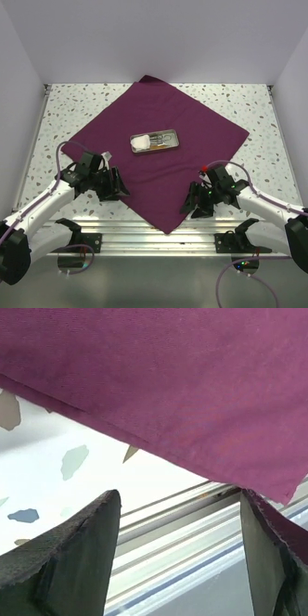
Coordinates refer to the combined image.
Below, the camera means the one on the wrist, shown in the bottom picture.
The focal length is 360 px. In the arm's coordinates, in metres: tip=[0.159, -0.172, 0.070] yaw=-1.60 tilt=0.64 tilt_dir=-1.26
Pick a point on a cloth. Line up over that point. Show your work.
Cloth: at (176, 328)
Where the gripper would land: (118, 425)
Offset right in the picture ≈ 0.037 m
Offset up in the picture ≈ 0.043 m
Picture right, in the arm's axes = (cos(yaw), sin(yaw)) = (cos(-1.60), sin(-1.60)) = (-0.029, -1.000)
Picture up, in the arm's axes = (-sin(yaw), cos(yaw)) = (1.000, -0.029)
Move = offset right × picture right + offset up × picture up = 0.037 × (-0.029, -1.000) + 0.043 × (1.000, -0.029) = (0.042, -0.038) m
New position = tip + move = (0.159, -0.172) + (0.042, -0.038) = (0.201, -0.210) m
Distance to move = √(0.042² + (-0.038)²) = 0.057 m
Lined up to begin with (within 0.02 m)? 0.057 ≥ 0.02, so no
